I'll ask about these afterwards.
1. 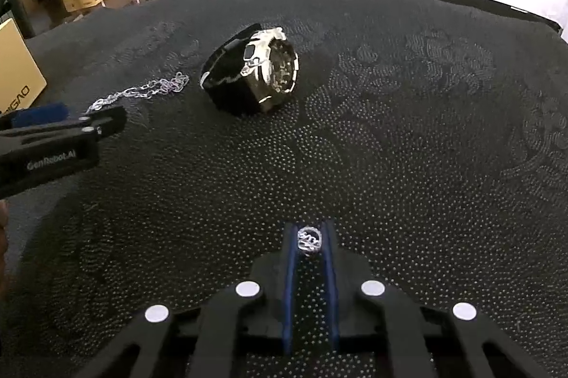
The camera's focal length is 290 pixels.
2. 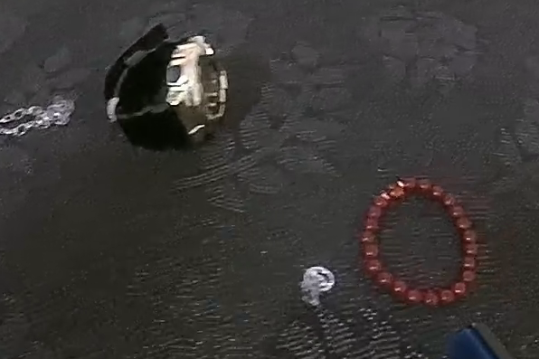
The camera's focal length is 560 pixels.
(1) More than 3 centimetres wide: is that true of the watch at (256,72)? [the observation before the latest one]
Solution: yes
